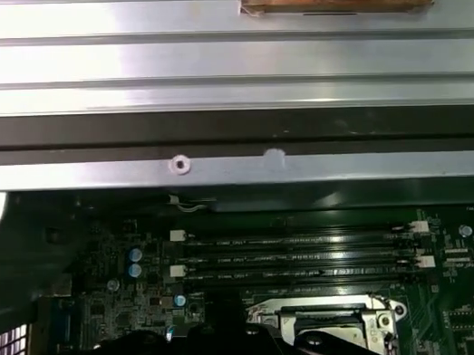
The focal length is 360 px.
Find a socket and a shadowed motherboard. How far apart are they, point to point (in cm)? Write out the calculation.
Socket: pixel (320, 313), depth: about 21.5 cm
Shadowed motherboard: pixel (121, 307), depth: about 21.8 cm
Difference across the image: about 12.0 cm
Depth difference = 21.8 - 21.5 = 0.3 cm
Total distance = sqrt(difference across the image^2 + depth difference^2) = sqrt(12.0^2 + 0.3^2) = 12.0 cm
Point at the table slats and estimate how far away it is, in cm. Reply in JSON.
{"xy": [94, 44], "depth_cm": 28.5}
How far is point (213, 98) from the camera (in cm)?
27.6
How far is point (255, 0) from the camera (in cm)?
28.7
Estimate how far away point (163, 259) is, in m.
0.225
